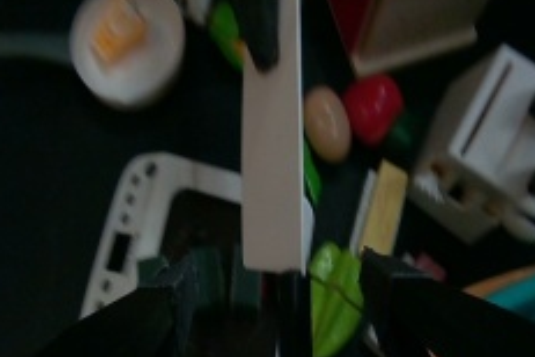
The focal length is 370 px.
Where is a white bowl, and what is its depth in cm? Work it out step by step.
Pixel: (144, 75)
Endpoints: (78, 16), (177, 66)
Span in the image = √((177 − 78)² + (66 − 16)²) = 111 px
Actual span ≈ 11.8 cm
Distance from the camera = focal length × actual span / span in the image = 370 × 11.8 / 111 = 39.3 cm
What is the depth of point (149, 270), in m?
0.277
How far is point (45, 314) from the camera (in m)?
0.322
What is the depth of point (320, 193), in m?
0.364
